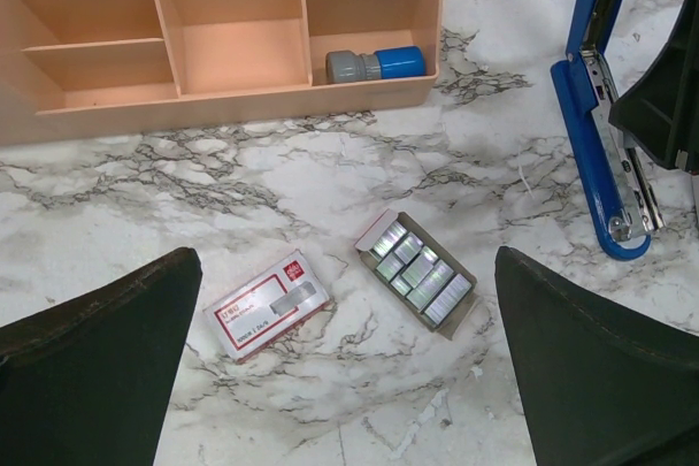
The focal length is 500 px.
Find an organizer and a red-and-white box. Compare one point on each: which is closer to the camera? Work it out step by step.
Organizer: pixel (5, 62), depth ≈ 25.6 cm
Red-and-white box: pixel (273, 304), depth ≈ 30.0 cm
Depths: 25.6 < 30.0
Closer: organizer
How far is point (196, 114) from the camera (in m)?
0.319
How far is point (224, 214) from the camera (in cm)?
32.6
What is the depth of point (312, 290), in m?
0.304
